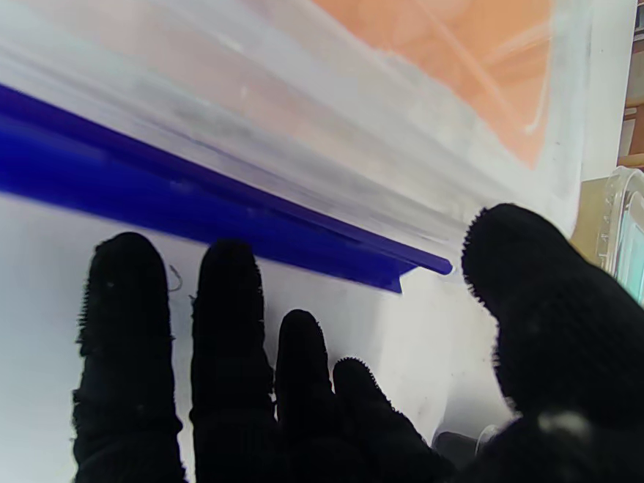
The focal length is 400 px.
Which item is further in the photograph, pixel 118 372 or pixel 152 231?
pixel 152 231

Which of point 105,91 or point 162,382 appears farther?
point 105,91

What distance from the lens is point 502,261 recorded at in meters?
0.073

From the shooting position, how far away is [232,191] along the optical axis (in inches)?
5.57

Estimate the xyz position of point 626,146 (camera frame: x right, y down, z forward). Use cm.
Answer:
(41.2, -12.9, 51.9)

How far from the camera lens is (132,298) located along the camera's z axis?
95 mm

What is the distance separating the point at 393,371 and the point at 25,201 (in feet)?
0.540

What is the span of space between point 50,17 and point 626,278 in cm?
33.9

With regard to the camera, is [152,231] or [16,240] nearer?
[16,240]

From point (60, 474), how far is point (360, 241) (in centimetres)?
12.9

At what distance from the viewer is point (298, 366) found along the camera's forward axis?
13.4 cm

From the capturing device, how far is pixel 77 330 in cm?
11.7

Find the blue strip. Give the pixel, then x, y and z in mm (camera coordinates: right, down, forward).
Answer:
[108, 182], at (-62, -17, 120)

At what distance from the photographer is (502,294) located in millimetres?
70

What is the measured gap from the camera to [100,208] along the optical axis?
121mm

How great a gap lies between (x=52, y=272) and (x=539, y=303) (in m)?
0.121

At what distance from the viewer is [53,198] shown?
0.114 m

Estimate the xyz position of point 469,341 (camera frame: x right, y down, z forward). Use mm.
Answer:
(93, 63, 244)
